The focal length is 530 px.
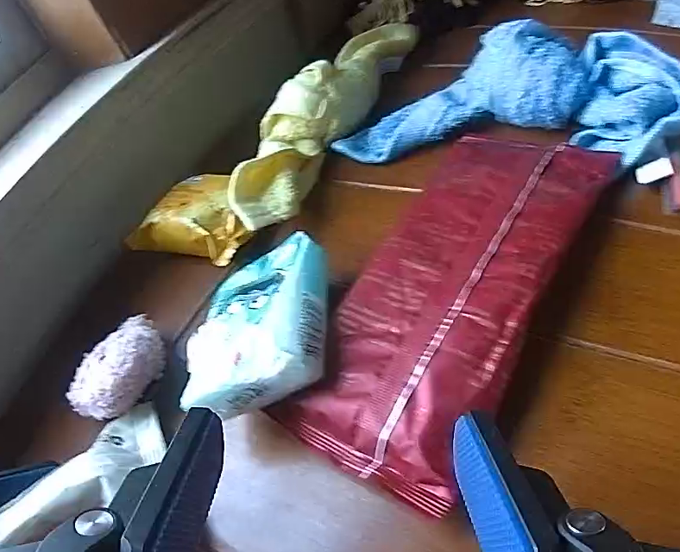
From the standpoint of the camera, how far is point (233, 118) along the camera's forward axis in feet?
1.318

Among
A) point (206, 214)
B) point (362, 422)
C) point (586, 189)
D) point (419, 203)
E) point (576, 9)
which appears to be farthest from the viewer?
point (576, 9)

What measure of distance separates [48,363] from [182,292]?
0.334 feet

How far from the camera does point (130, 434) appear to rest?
0.657 feet

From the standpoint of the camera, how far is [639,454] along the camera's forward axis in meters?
0.141

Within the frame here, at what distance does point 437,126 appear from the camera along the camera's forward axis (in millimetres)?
267

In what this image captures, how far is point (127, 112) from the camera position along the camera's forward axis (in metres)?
0.301

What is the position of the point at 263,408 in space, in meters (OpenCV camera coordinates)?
(-0.028, 0.048, 0.188)

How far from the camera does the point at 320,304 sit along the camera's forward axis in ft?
0.644

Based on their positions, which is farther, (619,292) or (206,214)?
(206,214)

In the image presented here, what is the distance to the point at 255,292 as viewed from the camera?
0.219 m

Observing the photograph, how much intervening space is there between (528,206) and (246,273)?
0.405 ft

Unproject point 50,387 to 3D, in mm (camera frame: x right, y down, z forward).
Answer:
(-166, 64, 269)

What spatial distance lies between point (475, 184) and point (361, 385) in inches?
4.00

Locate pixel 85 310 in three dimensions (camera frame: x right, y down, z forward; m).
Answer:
(-0.158, 0.021, 0.304)

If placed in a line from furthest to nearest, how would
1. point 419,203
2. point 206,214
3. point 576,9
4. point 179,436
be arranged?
point 576,9 → point 206,214 → point 419,203 → point 179,436

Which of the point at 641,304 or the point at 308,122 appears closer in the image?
the point at 641,304

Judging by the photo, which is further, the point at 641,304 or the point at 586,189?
the point at 586,189

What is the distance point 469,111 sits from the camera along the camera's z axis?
10.37 inches

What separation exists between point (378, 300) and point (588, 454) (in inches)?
3.67

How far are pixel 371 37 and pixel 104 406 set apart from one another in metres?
0.284

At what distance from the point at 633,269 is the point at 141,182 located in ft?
0.980

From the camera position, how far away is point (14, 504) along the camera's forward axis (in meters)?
0.177
